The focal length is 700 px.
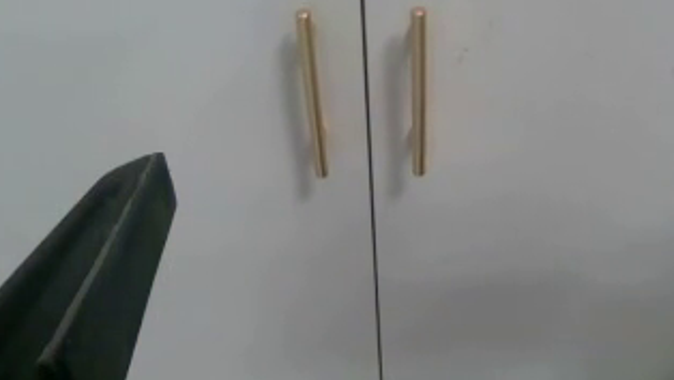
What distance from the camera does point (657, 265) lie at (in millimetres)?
671

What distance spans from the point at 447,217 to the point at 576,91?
6.53 inches

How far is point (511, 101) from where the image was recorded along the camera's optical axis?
0.555 metres

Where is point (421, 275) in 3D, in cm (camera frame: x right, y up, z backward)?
(8.7, -8.6, -68.9)

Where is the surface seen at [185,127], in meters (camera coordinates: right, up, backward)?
(-0.122, 0.050, -0.579)

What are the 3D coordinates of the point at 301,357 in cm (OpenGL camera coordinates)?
(-3.7, -18.8, -77.9)

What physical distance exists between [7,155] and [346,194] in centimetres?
28.9

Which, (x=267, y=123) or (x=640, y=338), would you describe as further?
(x=640, y=338)

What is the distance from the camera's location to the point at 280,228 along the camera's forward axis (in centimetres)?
65.0

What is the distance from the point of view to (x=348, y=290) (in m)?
0.704

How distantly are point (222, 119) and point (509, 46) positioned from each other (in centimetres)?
23.5

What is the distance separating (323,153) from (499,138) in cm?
14.9

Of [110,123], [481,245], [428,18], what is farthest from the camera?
[481,245]

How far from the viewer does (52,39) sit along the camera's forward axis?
20.90 inches

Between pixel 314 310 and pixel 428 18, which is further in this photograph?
pixel 314 310

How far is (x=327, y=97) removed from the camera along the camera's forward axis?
1.834 ft

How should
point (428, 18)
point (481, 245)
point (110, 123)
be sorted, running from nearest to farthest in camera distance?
point (428, 18) → point (110, 123) → point (481, 245)

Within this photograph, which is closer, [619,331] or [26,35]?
[26,35]

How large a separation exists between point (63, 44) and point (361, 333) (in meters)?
0.414

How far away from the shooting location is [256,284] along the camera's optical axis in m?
0.700

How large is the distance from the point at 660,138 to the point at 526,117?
11.9 cm

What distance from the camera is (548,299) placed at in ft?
2.327

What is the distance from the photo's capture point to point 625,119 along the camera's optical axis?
0.561 metres
